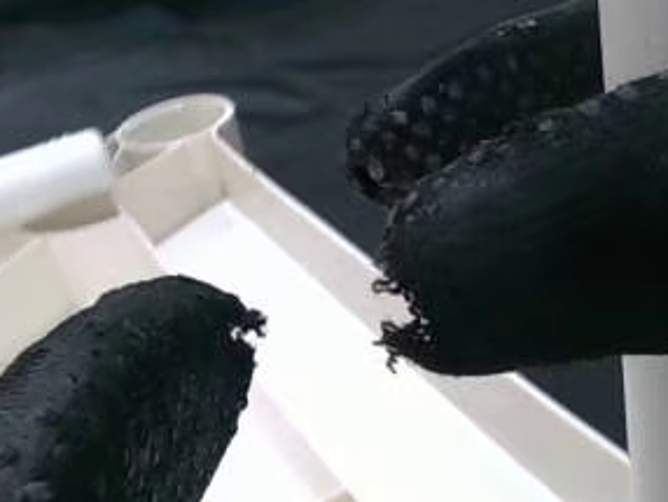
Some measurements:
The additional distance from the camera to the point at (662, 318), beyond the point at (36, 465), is 2.4 cm.
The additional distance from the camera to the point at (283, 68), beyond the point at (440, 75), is 40.9 cm.
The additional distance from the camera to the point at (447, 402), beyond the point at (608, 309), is 17.7 cm.
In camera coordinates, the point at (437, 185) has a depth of 9.6 cm.
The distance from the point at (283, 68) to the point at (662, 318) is 47.8 cm.
